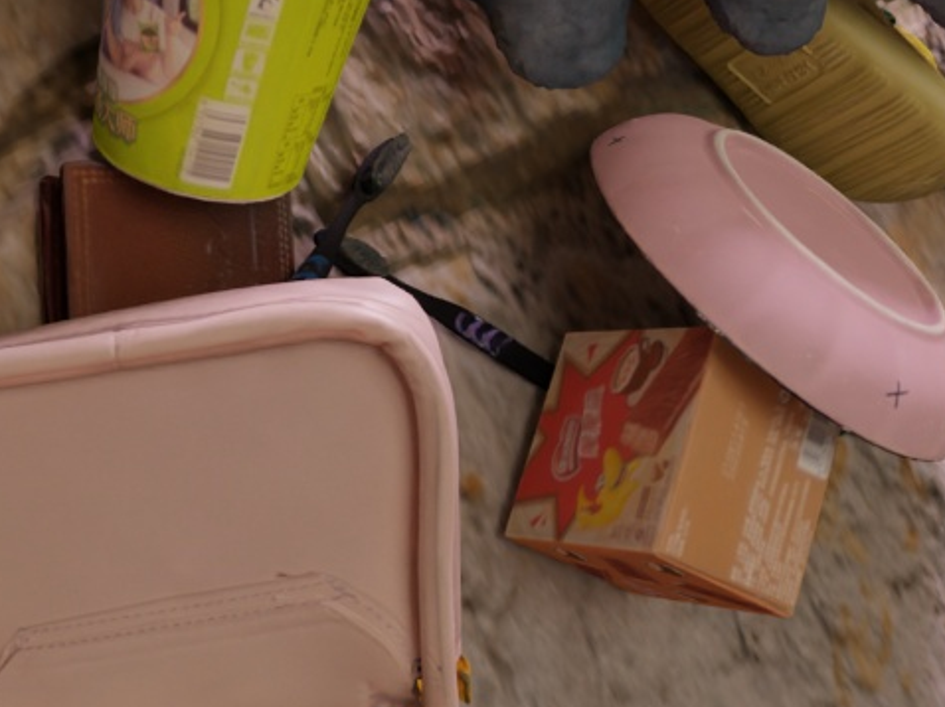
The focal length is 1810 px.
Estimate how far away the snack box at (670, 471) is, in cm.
73.1
